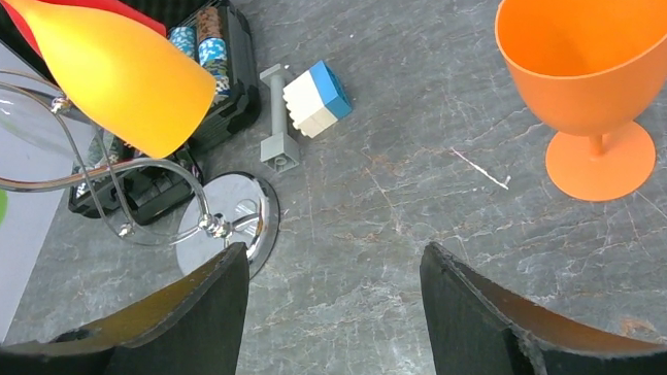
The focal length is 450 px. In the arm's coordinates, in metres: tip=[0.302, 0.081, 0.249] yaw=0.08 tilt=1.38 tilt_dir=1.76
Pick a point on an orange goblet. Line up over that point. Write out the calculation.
Orange goblet: at (591, 12)
Where the gripper would land: (496, 346)
Error right in the image: about 0.107 m
Error up in the image: about 0.163 m
Image right, in the arm's axes = (cos(yaw), sin(yaw)) = (cos(0.08), sin(0.08)) = (0.997, 0.080)
Image up, in the arm's axes = (-sin(yaw), cos(yaw)) = (-0.080, 0.997)
Move = error right * image right + error up * image up = 0.107 * (0.997, 0.080) + 0.163 * (-0.080, 0.997) = (0.094, 0.171) m
Target = tip + move = (0.302, 0.081) + (0.094, 0.171) = (0.396, 0.252) m
Distance to move = sqrt(0.094^2 + 0.171^2) = 0.195 m
Lined up before the move (within 0.02 m)? 0.195 >= 0.02, so no
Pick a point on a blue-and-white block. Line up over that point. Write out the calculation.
Blue-and-white block: at (318, 105)
Where the gripper would land: (496, 346)
Error right in the image: about -0.143 m
Error up in the image: about 0.257 m
Image right, in the arm's axes = (cos(yaw), sin(yaw)) = (cos(0.08), sin(0.08)) = (0.997, 0.080)
Image up, in the arm's axes = (-sin(yaw), cos(yaw)) = (-0.080, 0.997)
Move = error right * image right + error up * image up = -0.143 * (0.997, 0.080) + 0.257 * (-0.080, 0.997) = (-0.163, 0.245) m
Target = tip + move = (0.302, 0.081) + (-0.163, 0.245) = (0.139, 0.326) m
Distance to move = sqrt((-0.163)^2 + 0.245^2) = 0.294 m
Lined up before the move (within 0.02 m)? 0.294 >= 0.02, so no
